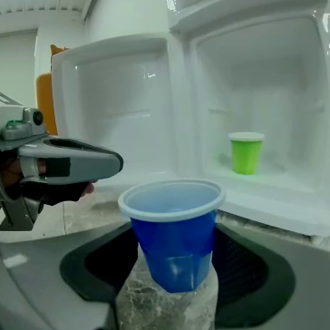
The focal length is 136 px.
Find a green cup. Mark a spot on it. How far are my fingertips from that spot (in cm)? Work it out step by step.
Where the fingertips would meet: at (168, 221), depth ≈ 10.7 cm
Green cup: at (245, 153), depth ≈ 25.6 cm
Ahead = object depth − fingertip depth = 25.6 − 10.7 = 14.9 cm
Right of the fingertips ≈ 14.6 cm
Down from the fingertips ≈ -6.0 cm
Total distance = √(ahead² + right² + down²) = √(14.9² + 14.6² + (-6.0)²) = 21.7 cm
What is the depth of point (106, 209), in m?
0.315
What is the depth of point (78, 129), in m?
0.283
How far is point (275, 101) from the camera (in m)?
0.298
